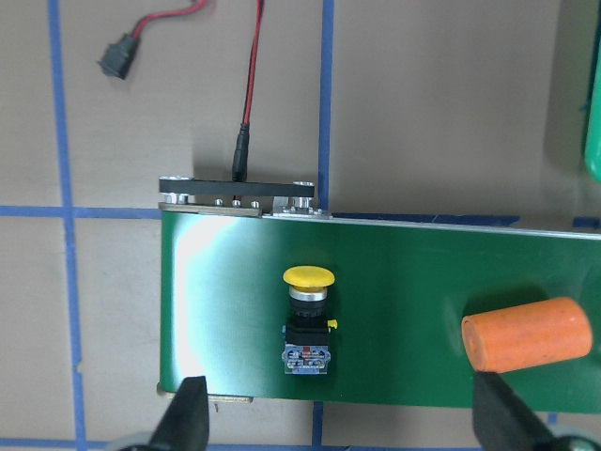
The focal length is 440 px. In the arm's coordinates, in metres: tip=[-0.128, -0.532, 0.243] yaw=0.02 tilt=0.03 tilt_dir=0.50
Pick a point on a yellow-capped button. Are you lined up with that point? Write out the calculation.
Yellow-capped button: pixel (299, 276)
Spot straight below the gripper: (315, 278)
Gap right in the picture ≈ -0.012 m
Gap up in the picture ≈ 0.001 m
Picture right, in the arm's axes = (cos(yaw), sin(yaw)) = (cos(0.02), sin(0.02)) = (1.000, 0.020)
Picture up, in the arm's axes = (-sin(yaw), cos(yaw)) = (-0.020, 1.000)
Move = gap right × picture right + gap up × picture up = -0.012 × (1.000, 0.020) + 0.001 × (-0.020, 1.000) = (-0.012, 0.001) m
Target = tip + move = (-0.128, -0.532) + (-0.012, 0.001) = (-0.140, -0.531) m
Length of the move = √((-0.012)² + 0.001²) = 0.012 m
Lined up (within 0.02 m)? 0.012 < 0.02, so yes
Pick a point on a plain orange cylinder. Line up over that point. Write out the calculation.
Plain orange cylinder: pixel (535, 334)
Spot straight below the gripper: (315, 278)
Gap right in the picture ≈ 0.165 m
Gap up in the picture ≈ -0.043 m
Picture right, in the arm's axes = (cos(yaw), sin(yaw)) = (cos(0.02), sin(0.02)) = (1.000, 0.020)
Picture up, in the arm's axes = (-sin(yaw), cos(yaw)) = (-0.020, 1.000)
Move = gap right × picture right + gap up × picture up = 0.165 × (1.000, 0.020) + (-0.043) × (-0.020, 1.000) = (0.166, -0.040) m
Target = tip + move = (-0.128, -0.532) + (0.166, -0.040) = (0.038, -0.572) m
Length of the move = √(0.166² + (-0.040)²) = 0.171 m
Lined up to begin with (within 0.02 m)? 0.171 ≥ 0.02, so no
